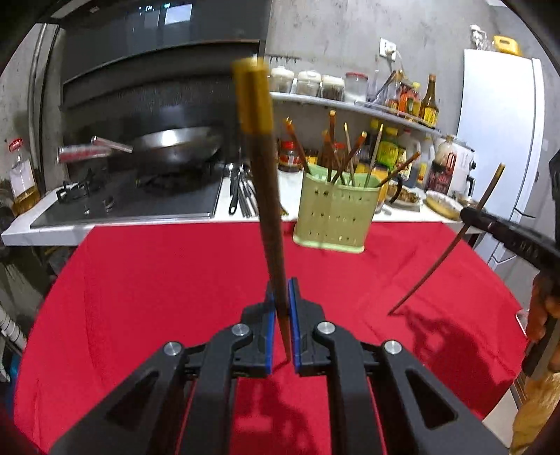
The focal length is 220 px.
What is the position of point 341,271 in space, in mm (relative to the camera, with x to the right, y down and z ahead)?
(103, 59, 347)

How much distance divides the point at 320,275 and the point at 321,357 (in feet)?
0.900

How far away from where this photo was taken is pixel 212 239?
38.7cm

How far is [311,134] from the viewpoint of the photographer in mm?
783

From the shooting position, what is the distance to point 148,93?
1.849 ft

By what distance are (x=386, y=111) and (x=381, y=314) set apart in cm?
75.4

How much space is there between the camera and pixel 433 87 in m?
0.589

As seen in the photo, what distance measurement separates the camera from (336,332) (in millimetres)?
75

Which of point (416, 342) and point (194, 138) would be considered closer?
point (416, 342)

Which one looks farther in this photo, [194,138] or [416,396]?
[194,138]

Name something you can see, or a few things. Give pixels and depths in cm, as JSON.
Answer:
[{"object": "red cloth", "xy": [158, 280], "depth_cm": 28.8}, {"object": "worktop", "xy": [224, 219], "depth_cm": 46.4}, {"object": "gold-capped chopstick", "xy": [266, 196], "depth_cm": 5.1}, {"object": "green chopstick holder", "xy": [334, 221], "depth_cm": 36.8}]

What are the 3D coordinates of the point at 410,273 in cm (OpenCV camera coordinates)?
(24.7, 7.2, 34.9)

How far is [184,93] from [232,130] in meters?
0.239

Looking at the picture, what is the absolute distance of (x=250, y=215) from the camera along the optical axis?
1.574 ft

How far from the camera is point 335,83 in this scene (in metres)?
0.589

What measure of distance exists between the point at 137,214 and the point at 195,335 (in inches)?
14.05

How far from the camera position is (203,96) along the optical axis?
2.051ft
